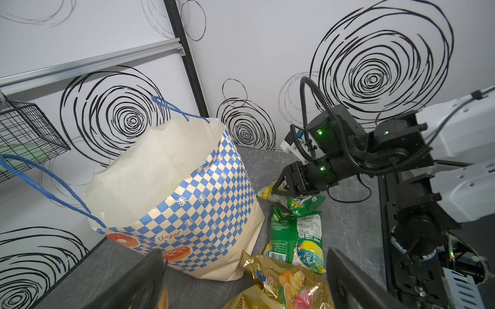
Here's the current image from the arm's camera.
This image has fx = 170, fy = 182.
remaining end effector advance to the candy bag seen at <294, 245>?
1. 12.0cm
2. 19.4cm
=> 2. 19.4cm
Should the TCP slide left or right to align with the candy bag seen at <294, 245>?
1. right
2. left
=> 1. right
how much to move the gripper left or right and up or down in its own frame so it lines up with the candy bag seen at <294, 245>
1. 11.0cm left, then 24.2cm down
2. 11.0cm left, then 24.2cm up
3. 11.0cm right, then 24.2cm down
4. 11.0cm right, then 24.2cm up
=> 3. 11.0cm right, then 24.2cm down
